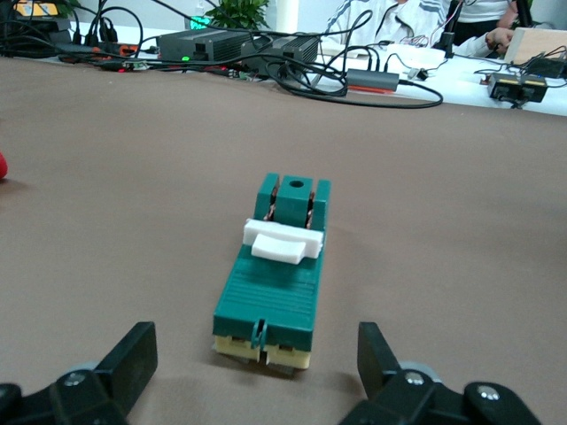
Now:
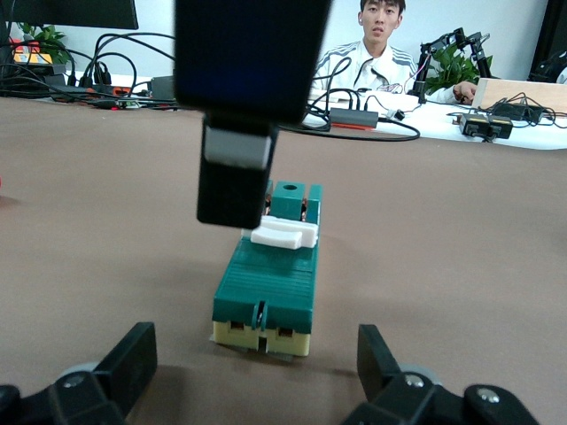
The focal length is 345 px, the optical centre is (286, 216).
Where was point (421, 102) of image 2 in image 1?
[447, 56]
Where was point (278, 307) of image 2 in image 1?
[278, 326]
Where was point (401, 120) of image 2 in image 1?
[424, 81]
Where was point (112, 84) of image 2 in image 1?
[119, 42]
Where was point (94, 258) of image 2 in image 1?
[100, 252]
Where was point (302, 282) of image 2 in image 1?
[304, 297]
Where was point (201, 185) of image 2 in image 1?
moved
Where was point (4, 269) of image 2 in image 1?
[14, 265]
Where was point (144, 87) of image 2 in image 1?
[153, 42]
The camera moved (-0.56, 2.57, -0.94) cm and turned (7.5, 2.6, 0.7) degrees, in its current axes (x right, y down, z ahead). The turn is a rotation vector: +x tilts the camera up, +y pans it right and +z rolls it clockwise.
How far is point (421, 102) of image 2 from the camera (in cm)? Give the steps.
Match in image 1: (447, 56)
Lens distortion: small
With the camera's turn undone = (447, 56) rotated by (-7.5, -2.6, -0.7) degrees = (419, 109)
Parallax in y = 109 - 102 = 7 px, too small to triangulate
Depth by eye ≈ 113.5 cm
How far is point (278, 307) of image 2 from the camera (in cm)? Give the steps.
Match in image 1: (278, 326)
Lens distortion: small
With the camera's turn undone = (278, 326) rotated by (-7.5, -2.6, -0.7) degrees = (263, 379)
Parallax in y = 379 - 307 = 72 px
Pixels from centre = 379 - 216 = 163 px
Depth = (focal length * move down - pixels from centre * move ahead) / parallax = (345 * 2.57 - 163 * (-0.94)) / 72 = (886.65 - (-153.22)) / 72 = 1039.87 / 72 = 14.4 cm
